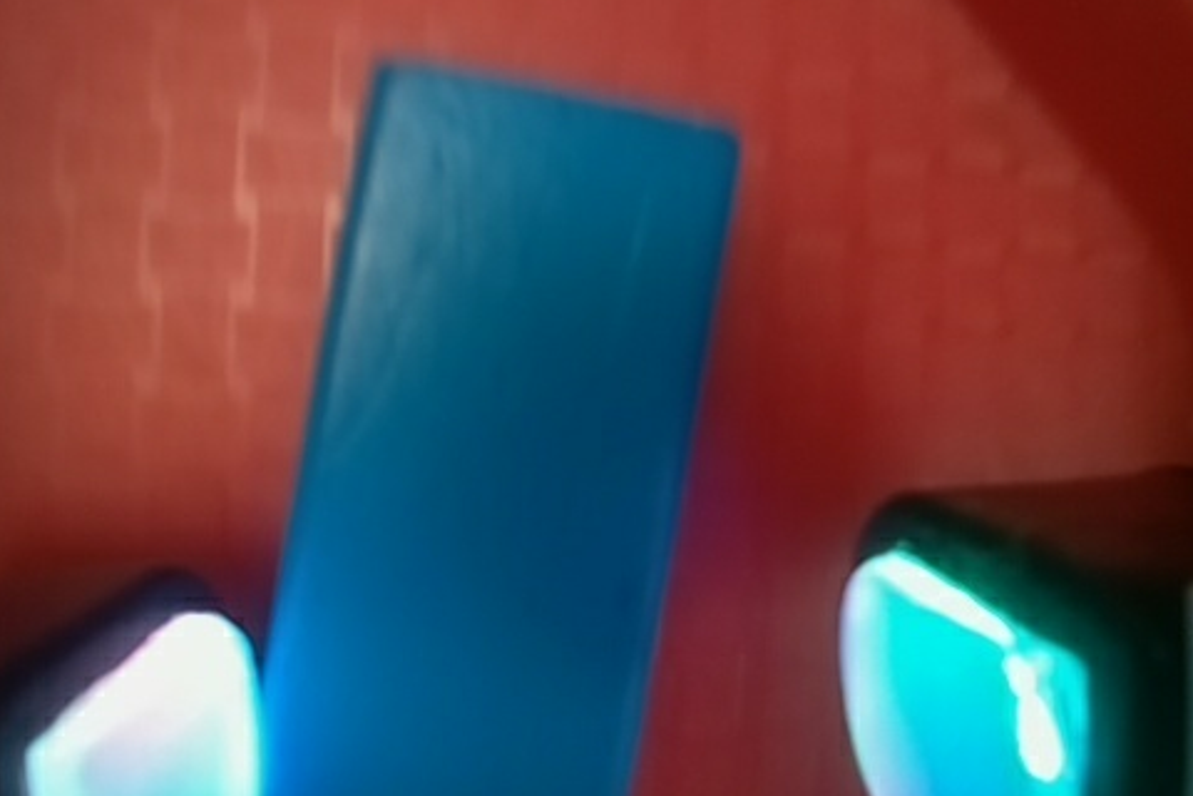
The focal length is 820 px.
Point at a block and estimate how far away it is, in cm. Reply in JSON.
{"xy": [505, 471], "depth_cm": 8.2}
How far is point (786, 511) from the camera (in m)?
0.100
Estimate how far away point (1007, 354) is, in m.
0.102
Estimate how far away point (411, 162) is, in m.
0.081
